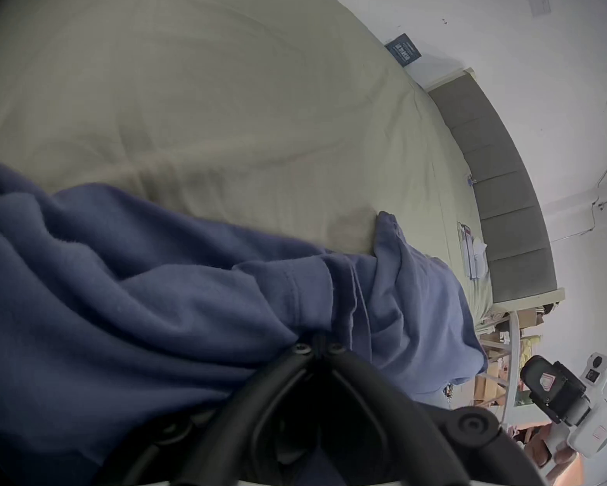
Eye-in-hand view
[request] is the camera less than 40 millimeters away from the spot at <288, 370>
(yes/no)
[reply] No.
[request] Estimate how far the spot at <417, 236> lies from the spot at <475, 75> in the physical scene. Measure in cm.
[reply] The vector from the spot at <475, 75> to the spot at <417, 236> has a length of 139.4 centimeters.
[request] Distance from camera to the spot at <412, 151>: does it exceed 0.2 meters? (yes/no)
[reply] Yes.
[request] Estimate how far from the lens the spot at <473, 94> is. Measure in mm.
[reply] The z-distance from the camera to the spot at <473, 94> is 694 millimeters.
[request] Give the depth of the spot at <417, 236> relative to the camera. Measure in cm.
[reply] The range from the camera to the spot at <417, 236> is 24.4 centimeters.
